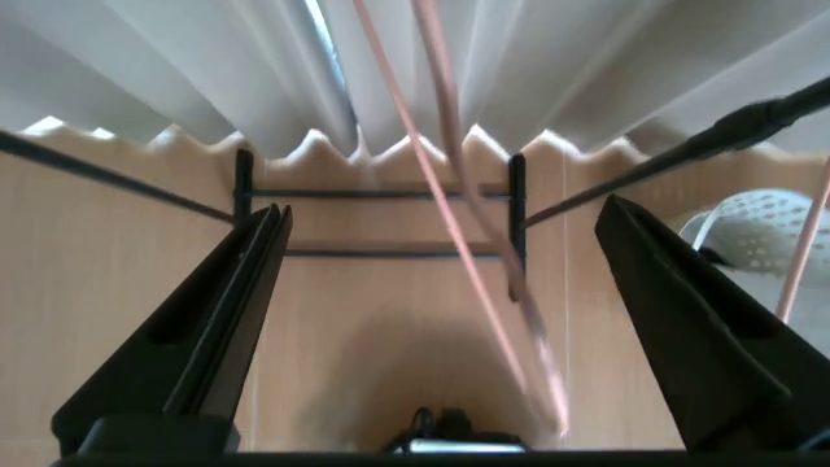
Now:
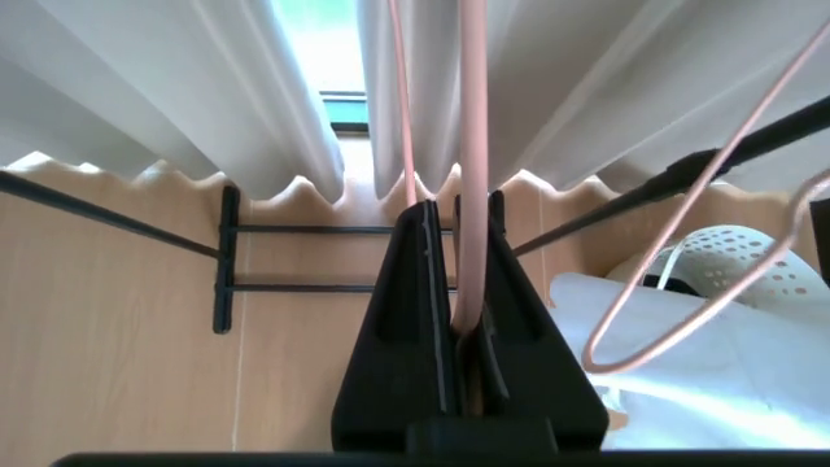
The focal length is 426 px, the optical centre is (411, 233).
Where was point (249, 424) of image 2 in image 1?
[268, 386]
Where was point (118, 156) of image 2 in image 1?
[131, 121]
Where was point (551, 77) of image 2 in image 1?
[582, 26]
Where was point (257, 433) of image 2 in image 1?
[276, 395]
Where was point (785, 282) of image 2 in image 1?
[825, 251]
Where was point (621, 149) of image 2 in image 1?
[652, 110]
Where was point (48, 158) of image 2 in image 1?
[62, 123]
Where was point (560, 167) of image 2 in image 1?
[586, 129]
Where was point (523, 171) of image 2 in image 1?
[545, 133]
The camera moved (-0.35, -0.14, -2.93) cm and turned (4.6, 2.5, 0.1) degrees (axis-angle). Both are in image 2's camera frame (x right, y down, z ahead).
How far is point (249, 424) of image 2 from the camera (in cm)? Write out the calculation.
Same point in image 1: (268, 386)
Lens distortion: small
With the camera's turn undone = (268, 386) rotated by (-4.6, -2.5, -0.1) degrees = (242, 429)
Shift in x = 242 - 249 = -7 px, too small to triangulate
Estimated depth ~ 109.6 cm
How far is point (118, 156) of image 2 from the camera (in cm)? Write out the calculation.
Same point in image 1: (131, 121)
Lens distortion: small
With the camera's turn undone = (131, 121) rotated by (-4.6, -2.5, -0.1) degrees = (109, 155)
Shift in x = 109 - 118 = -9 px, too small to triangulate
Estimated depth ~ 107.0 cm
